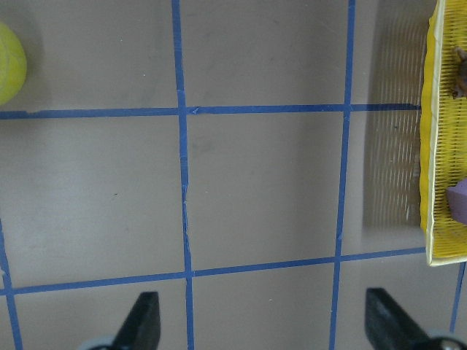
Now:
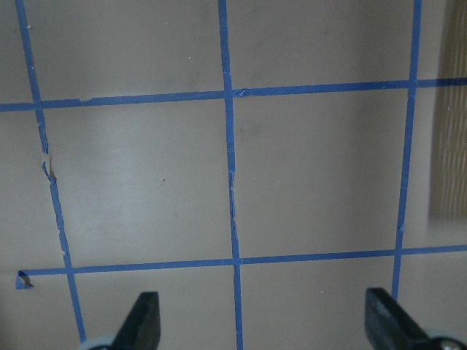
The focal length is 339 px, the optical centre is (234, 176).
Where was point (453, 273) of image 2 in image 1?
[384, 276]
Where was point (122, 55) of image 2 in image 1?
[75, 69]
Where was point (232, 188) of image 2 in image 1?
[185, 202]
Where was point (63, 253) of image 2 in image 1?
[3, 273]
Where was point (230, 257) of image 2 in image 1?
[182, 270]
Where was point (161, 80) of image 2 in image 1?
[115, 95]
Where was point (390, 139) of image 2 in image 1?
[329, 156]
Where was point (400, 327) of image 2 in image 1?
on the gripper
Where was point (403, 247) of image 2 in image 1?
[342, 254]
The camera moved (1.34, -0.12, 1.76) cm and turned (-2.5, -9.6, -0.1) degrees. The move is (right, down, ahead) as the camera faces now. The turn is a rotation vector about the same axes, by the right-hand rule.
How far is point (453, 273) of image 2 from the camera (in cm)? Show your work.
Same point in image 1: (384, 276)
Lens distortion: small
With the camera's turn undone = (384, 276) rotated by (2.5, 9.6, 0.1) degrees = (455, 269)
Disparity in y = 269 - 273 = -4 px, too small to triangulate
Depth ≈ 50.5 cm
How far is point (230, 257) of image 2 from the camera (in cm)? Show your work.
Same point in image 1: (182, 270)
Lens distortion: small
With the camera's turn undone = (182, 270) rotated by (2.5, 9.6, 0.1) degrees = (239, 253)
Disparity in x = 239 - 230 = 9 px, too small to triangulate
Depth ≈ 48.9 cm
